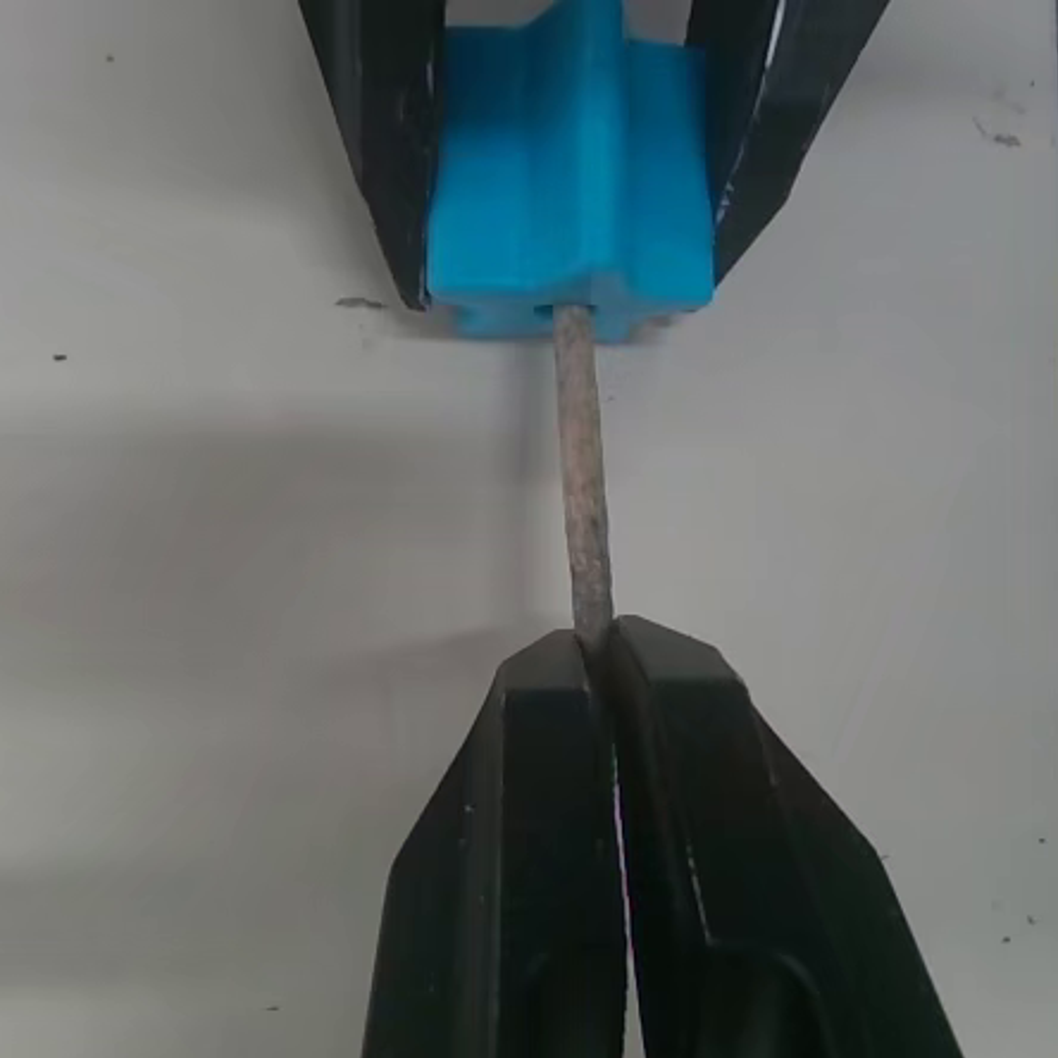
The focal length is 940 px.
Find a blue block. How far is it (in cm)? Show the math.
Location: (570, 179)
Endpoints: (439, 170), (706, 170)
Span in the image = 706 - 439 = 267 px
Real span ≈ 2.7 cm
Depth = focal length · real span / span in the image = 940 · 2.7 / 267 = 9.5 cm
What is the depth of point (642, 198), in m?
0.09
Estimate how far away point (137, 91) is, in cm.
10.8
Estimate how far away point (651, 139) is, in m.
0.09
